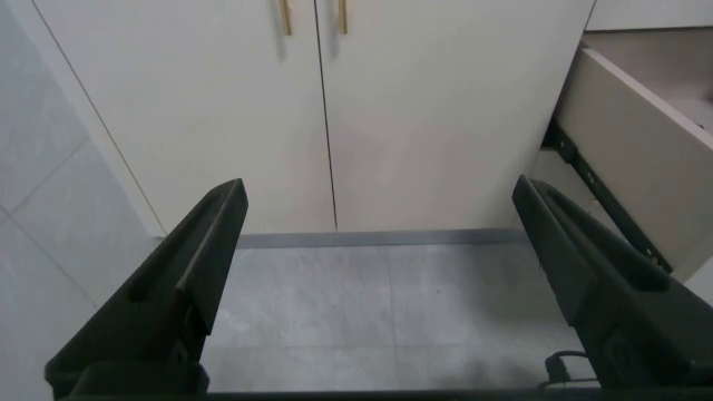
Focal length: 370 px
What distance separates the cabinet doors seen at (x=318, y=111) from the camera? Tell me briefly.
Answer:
About 0.643 meters from the camera.
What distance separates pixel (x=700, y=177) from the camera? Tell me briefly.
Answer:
About 0.401 meters from the camera.
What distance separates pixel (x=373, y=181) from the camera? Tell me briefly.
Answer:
About 0.759 meters from the camera.
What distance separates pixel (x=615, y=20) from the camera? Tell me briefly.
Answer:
About 0.544 meters from the camera.
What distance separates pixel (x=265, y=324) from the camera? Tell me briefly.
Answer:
About 0.819 meters from the camera.
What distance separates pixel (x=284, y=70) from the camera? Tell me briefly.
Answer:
About 0.586 meters from the camera.
